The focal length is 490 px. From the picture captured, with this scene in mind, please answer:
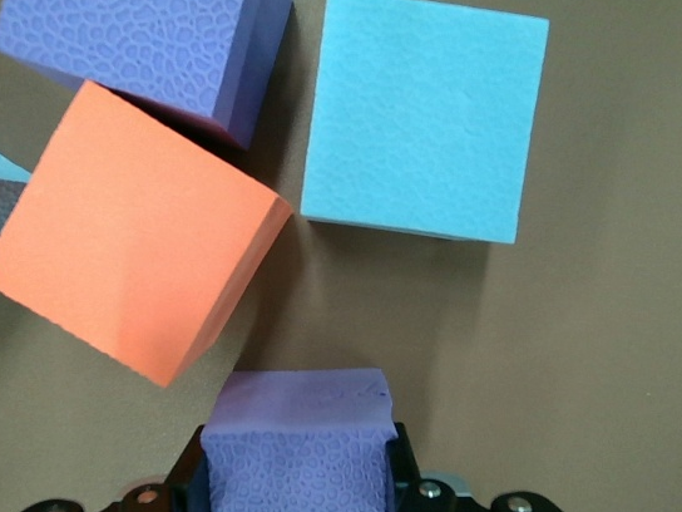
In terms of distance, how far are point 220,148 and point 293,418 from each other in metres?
0.104

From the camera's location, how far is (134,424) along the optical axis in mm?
190

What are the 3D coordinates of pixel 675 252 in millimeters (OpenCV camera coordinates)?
(133, -1, 194)

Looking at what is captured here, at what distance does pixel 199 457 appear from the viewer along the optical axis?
0.133 metres

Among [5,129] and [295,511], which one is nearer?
[295,511]

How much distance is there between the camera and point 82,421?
18.9cm

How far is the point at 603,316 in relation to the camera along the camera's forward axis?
0.637ft

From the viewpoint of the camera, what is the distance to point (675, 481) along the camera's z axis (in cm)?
20.0

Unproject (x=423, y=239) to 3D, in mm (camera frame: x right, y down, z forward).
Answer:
(32, -6, 189)

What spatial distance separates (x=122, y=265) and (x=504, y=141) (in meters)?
0.107

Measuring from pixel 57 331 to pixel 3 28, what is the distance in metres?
0.111

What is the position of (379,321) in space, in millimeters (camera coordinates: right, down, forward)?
(15, 26, 191)

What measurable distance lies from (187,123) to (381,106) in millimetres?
60

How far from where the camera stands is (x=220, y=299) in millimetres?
135

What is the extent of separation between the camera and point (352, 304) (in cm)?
19.0

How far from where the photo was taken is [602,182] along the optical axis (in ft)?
0.628

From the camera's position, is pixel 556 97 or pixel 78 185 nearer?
pixel 78 185

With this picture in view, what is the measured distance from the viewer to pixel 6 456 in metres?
0.188

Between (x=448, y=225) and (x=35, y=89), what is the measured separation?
164 mm

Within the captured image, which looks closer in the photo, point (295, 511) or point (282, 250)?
point (295, 511)

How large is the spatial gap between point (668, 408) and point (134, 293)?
0.209 metres
